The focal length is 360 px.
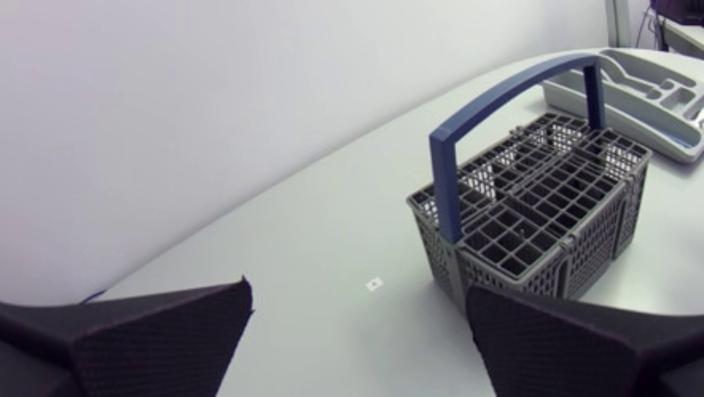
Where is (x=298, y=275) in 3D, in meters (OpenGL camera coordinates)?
(-0.074, -0.105, -0.487)

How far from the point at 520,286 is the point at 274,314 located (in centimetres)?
31.9

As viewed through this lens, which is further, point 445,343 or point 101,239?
point 101,239

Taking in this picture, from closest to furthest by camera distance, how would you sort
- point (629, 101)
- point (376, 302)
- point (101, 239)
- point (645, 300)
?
point (645, 300) < point (376, 302) < point (629, 101) < point (101, 239)

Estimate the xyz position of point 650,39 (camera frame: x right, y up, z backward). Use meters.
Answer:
(1.336, 0.722, -1.088)

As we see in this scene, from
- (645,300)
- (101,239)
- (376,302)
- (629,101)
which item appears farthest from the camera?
(101,239)

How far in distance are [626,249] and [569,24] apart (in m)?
1.017

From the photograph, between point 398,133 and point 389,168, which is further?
point 398,133

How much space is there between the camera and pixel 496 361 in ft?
0.270

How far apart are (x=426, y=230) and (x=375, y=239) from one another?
0.165 metres

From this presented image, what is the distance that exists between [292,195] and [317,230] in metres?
0.139

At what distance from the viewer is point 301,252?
1.719 feet

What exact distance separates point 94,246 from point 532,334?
0.777m

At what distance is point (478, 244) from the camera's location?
0.271 metres

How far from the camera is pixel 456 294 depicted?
0.338m

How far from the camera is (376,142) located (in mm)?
723

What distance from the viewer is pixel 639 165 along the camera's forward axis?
0.255 m

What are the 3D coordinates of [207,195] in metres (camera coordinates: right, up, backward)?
(-0.287, 0.006, -0.681)

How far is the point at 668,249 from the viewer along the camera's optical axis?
0.292 meters

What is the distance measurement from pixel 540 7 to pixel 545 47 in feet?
0.435

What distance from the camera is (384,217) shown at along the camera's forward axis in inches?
20.71

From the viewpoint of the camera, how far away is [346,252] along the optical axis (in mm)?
493

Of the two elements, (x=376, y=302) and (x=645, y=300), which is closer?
(x=645, y=300)
